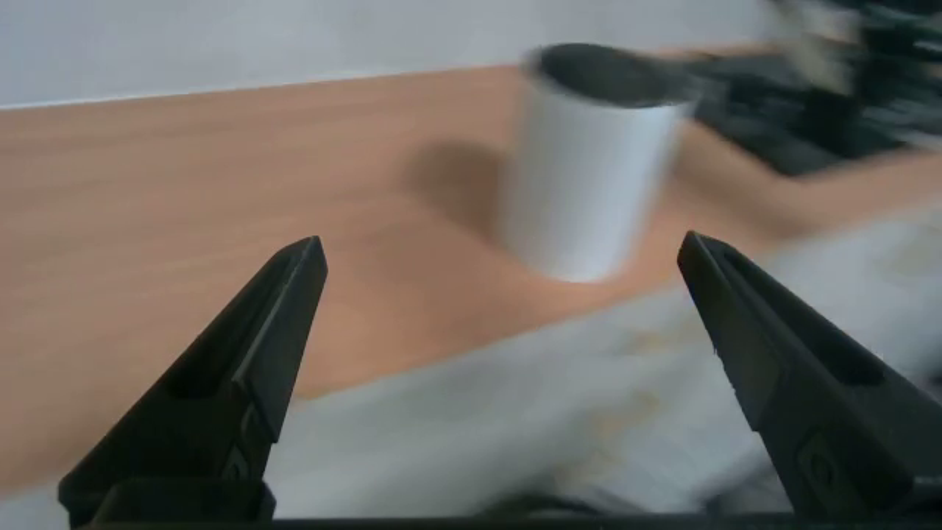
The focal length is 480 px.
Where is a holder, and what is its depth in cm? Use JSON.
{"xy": [589, 162], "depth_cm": 41.4}
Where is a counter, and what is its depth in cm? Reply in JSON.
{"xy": [221, 193], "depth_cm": 56.1}
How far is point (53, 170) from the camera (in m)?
0.566
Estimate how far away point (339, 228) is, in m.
0.533
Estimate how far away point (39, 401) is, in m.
0.359
